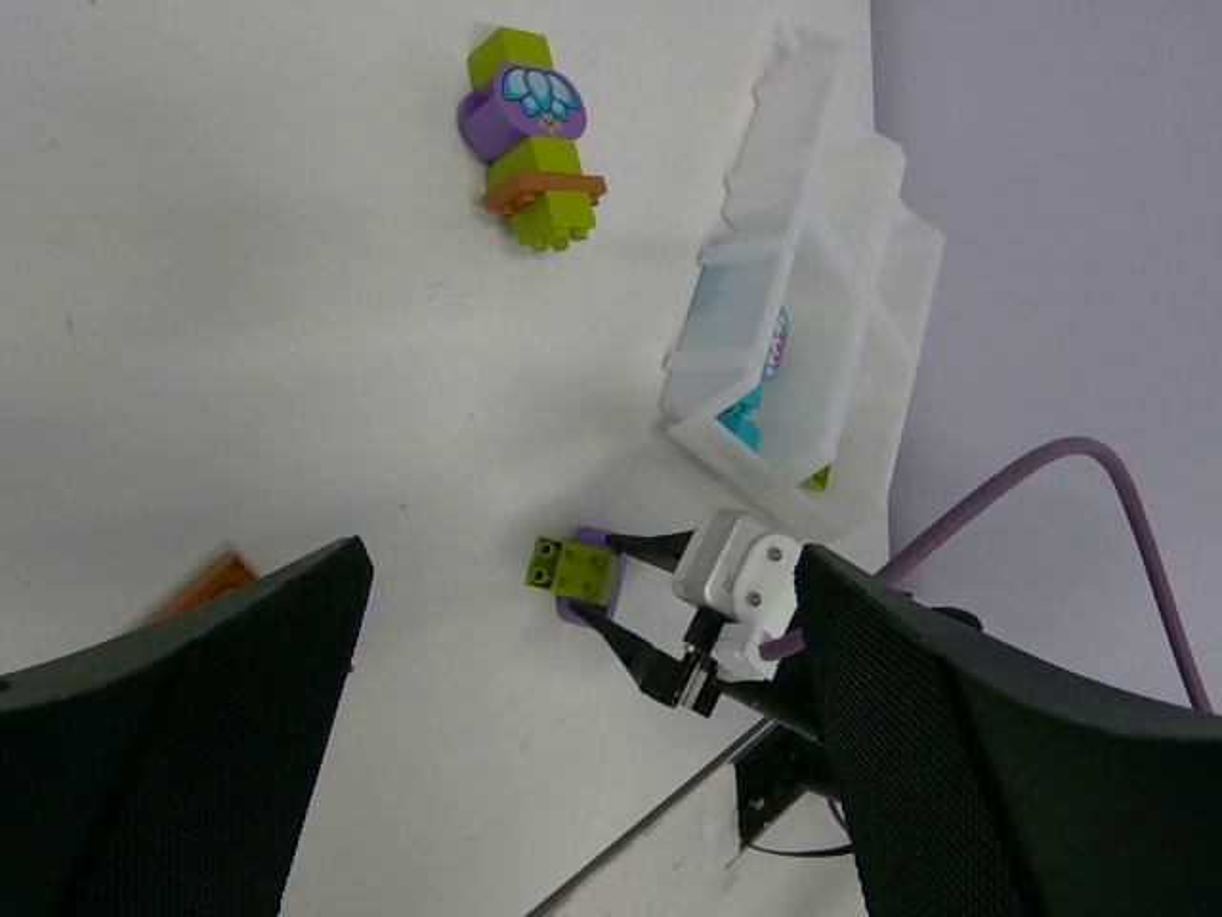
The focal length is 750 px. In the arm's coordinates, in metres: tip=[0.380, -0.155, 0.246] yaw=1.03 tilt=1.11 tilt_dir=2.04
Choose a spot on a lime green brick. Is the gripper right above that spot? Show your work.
Lime green brick: pixel (510, 46)
Going straight down, the gripper lands at: (188, 494)
Error right in the picture ≈ 0.136 m
Error up in the picture ≈ 0.224 m
Picture right, in the arm's axes = (cos(yaw), sin(yaw)) = (cos(1.03), sin(1.03)) = (0.515, 0.857)
Picture up, in the arm's axes = (-sin(yaw), cos(yaw)) = (-0.857, 0.515)
Move = error right · picture right + error up · picture up = 0.136 · (0.515, 0.857) + 0.224 · (-0.857, 0.515) = (-0.122, 0.232) m
Target = tip + move = (0.380, -0.155) + (-0.122, 0.232) = (0.258, 0.077) m
Length of the move = √((-0.122)² + 0.232²) = 0.262 m
Lined up (within 0.02 m)? 0.262 ≥ 0.02, so no
